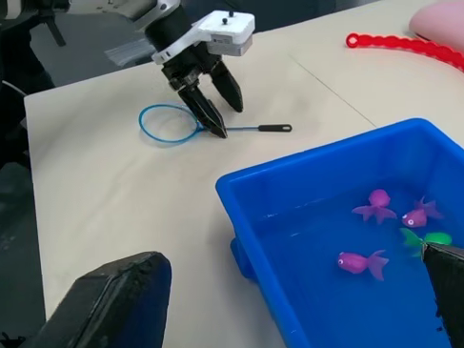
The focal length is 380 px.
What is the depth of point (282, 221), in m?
0.33
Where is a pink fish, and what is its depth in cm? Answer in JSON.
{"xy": [353, 262], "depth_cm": 29.7}
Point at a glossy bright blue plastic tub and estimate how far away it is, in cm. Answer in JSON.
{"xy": [280, 214], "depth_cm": 32.3}
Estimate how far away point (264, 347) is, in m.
0.28
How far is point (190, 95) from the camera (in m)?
0.41
